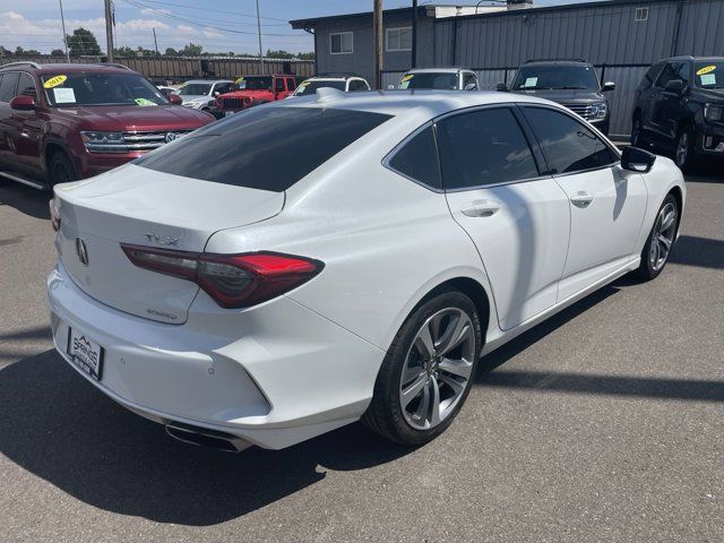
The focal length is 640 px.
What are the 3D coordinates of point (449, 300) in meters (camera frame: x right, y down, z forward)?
(0.41, 0.13, 2.98)

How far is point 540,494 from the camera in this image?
2.72 m

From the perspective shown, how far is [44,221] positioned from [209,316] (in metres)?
6.58

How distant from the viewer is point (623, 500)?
268cm

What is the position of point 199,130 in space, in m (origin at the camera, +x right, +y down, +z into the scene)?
(-0.97, -0.84, 3.85)

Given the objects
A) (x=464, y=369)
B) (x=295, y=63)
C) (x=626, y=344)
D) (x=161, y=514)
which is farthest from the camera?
(x=295, y=63)

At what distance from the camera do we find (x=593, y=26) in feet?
70.6

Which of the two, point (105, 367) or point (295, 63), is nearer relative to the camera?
point (105, 367)

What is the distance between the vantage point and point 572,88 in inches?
515

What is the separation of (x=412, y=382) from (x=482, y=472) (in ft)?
1.64

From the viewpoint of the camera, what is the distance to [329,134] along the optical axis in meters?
3.13

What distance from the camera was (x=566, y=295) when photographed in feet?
13.3

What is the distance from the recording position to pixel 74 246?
9.56 ft

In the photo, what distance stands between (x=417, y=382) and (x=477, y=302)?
0.59 metres

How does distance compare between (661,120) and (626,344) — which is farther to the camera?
(661,120)

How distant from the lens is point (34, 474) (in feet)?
9.45

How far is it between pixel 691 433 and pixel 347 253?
1.99 m

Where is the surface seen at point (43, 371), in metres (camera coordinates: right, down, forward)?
(-1.89, 0.59, 3.83)

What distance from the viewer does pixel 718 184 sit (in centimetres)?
1021

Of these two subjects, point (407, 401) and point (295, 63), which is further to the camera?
point (295, 63)

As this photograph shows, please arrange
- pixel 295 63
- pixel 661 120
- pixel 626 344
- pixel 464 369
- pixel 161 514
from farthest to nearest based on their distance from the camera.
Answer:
pixel 295 63 > pixel 661 120 > pixel 626 344 > pixel 464 369 > pixel 161 514

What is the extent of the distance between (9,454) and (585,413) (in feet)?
9.36

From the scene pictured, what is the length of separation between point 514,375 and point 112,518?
7.52ft
